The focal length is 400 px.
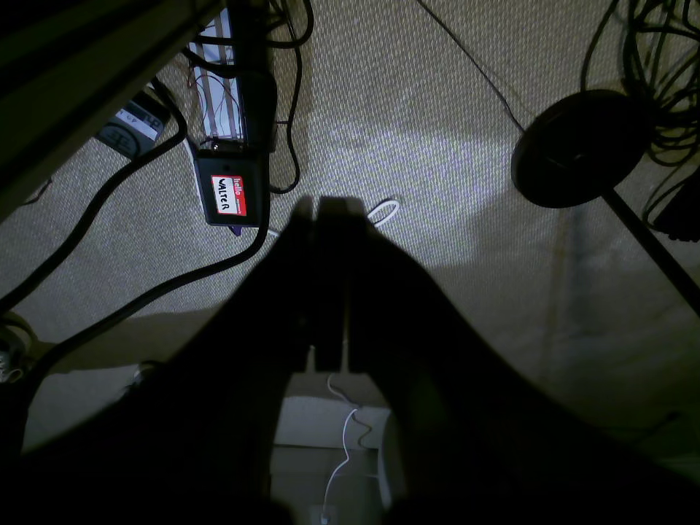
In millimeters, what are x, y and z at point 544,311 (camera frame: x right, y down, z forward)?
(489, 124, 1024)

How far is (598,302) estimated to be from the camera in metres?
1.01

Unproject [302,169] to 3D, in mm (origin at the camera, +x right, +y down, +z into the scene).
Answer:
(-87, -168, 721)

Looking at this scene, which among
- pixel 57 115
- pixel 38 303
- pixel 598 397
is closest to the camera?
pixel 57 115

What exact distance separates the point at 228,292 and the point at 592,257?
0.83m

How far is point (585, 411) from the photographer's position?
1.40m

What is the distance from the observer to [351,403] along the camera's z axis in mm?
1303

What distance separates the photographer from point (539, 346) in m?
1.13

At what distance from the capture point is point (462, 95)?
0.65 metres

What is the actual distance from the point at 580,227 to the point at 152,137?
32.73 inches

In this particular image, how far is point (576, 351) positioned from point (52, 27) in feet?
4.25

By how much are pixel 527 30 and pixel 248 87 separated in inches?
16.21

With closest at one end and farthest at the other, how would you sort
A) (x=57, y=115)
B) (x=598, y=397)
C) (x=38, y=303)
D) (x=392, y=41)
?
(x=57, y=115) → (x=392, y=41) → (x=38, y=303) → (x=598, y=397)

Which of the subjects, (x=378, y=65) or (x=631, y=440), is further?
(x=631, y=440)

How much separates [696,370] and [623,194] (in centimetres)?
82.5

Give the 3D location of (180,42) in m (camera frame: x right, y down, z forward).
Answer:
(-0.147, -0.191, 0.341)

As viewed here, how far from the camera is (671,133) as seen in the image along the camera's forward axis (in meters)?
0.70

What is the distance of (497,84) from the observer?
0.64 m

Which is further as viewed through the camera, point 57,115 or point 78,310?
point 78,310

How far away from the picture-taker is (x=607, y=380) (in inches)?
49.73

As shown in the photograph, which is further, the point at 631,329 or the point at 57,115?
the point at 631,329

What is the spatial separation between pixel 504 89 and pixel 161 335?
37.38 inches

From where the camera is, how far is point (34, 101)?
18.7 centimetres
